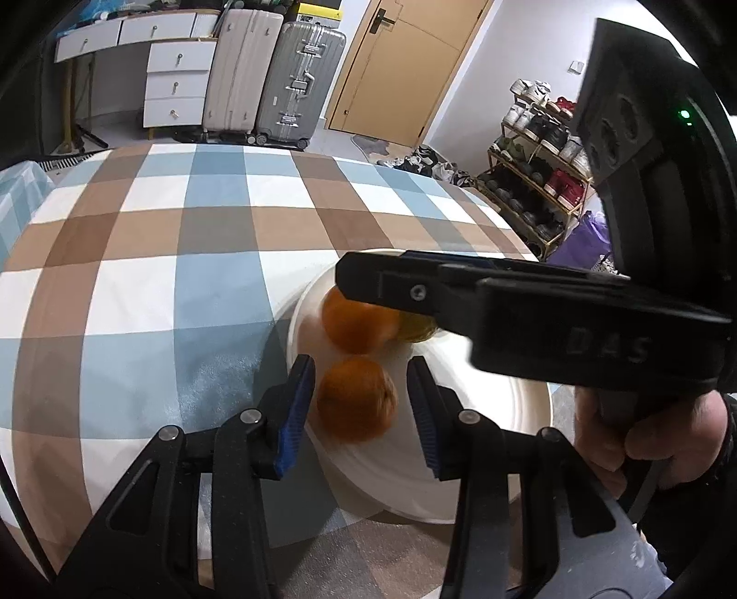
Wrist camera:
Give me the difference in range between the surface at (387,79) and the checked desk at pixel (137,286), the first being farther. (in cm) Just about 159.3 cm.
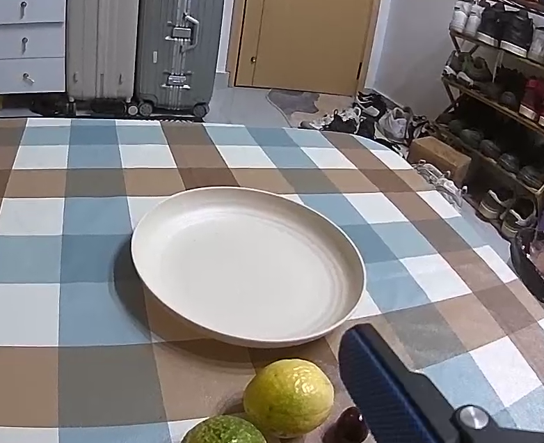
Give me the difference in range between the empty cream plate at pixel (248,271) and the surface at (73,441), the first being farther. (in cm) Just about 16.2 cm.
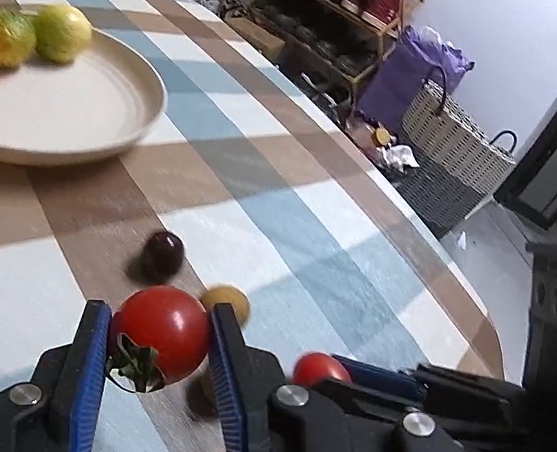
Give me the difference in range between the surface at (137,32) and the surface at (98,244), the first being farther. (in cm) Just about 21.1 cm.
